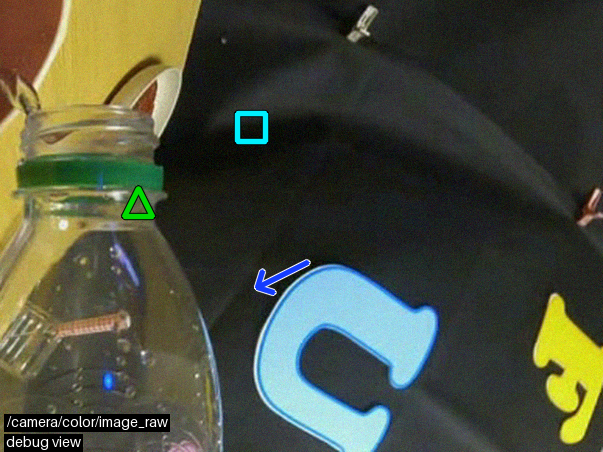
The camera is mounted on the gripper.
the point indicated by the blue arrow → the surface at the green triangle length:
72.0 cm
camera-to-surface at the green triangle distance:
9.8 cm
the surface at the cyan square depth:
96.8 cm
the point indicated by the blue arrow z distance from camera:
80.8 cm
